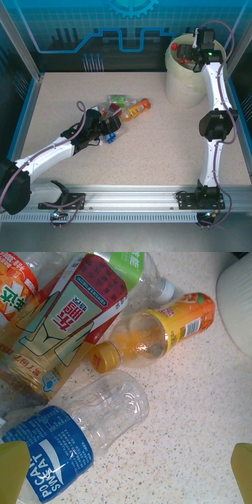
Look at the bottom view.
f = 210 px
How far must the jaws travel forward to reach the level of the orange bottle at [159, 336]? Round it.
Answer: 15 cm ahead.
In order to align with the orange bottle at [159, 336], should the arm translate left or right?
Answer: Hmm, right.
